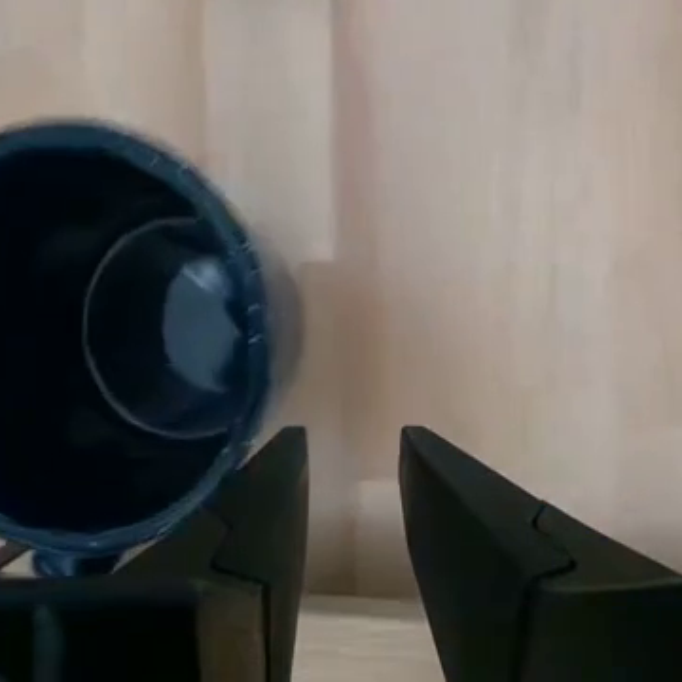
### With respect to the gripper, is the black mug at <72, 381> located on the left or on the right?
left

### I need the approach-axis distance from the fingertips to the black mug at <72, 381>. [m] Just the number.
0.098

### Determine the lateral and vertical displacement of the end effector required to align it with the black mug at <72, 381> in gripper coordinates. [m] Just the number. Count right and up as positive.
(-0.091, -0.031)

